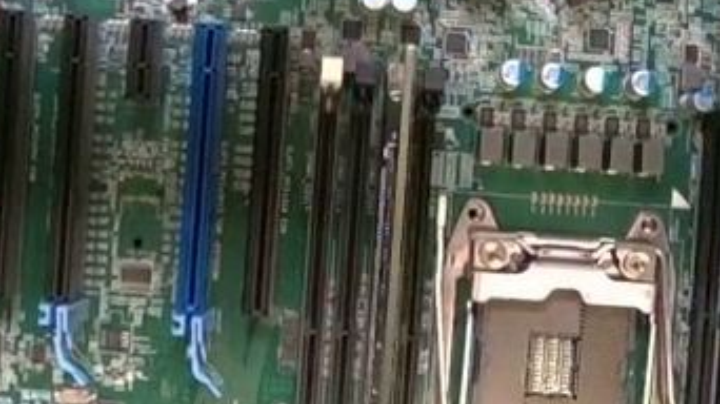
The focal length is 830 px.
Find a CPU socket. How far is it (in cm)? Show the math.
Position in the image: (554, 365)
Endpoints: (437, 364), (664, 380)
Span in pixels = sqrt((664 - 437)**2 + (380 - 364)**2) = 228 px
True span ~ 7.4 cm
Depth = focal length * true span / span in pixels = 830 * 7.4 / 228 = 26.9 cm
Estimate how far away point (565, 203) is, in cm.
26.5
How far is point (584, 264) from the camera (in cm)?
25.9
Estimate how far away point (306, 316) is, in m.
0.263
